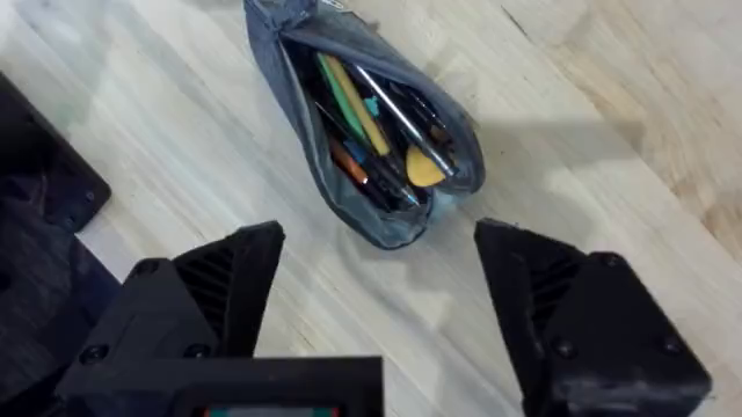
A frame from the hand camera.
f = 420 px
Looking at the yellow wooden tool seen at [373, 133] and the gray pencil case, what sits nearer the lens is the gray pencil case.
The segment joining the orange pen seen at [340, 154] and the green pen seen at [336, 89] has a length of 2.0 in.
